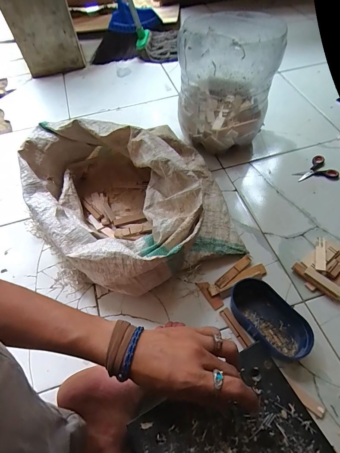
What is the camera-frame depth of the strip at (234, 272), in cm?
56.1
